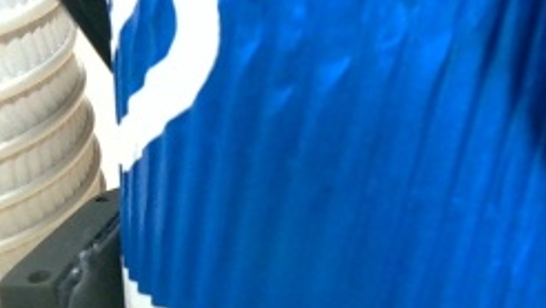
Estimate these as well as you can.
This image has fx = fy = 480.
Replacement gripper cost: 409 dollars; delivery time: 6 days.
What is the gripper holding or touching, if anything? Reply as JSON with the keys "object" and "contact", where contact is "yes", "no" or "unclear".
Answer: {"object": "blue ridged object with a white marking", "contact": "unclear"}
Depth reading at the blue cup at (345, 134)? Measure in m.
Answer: 0.050
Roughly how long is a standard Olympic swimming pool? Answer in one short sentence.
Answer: A standard Olympic swimming pool is 50 metres long.
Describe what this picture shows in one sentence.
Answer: A close-up of a shiny blue ridged object with a white marking fills most of the view, with a stack of cream-coloured ribbed items and a dark gripper part at the left.
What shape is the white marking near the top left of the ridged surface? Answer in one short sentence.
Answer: It is a curved, hook-like band.
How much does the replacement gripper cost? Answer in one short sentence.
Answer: The replacement gripper costs 409 dollars.
